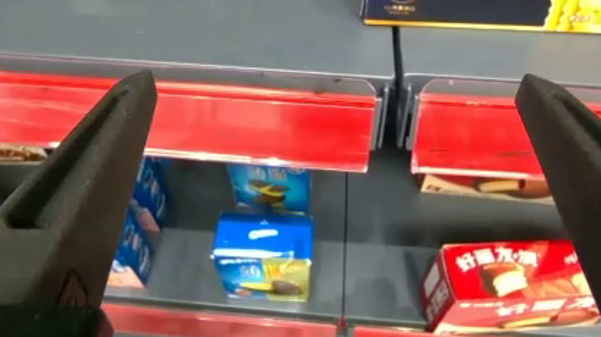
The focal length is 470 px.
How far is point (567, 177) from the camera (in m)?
0.10
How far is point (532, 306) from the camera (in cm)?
45.0
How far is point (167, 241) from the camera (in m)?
0.57
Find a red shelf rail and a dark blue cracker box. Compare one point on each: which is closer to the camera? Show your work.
Red shelf rail: pixel (224, 123), depth ≈ 22.5 cm
Dark blue cracker box: pixel (261, 246), depth ≈ 44.6 cm
Depths: 22.5 < 44.6
Closer to the camera: red shelf rail
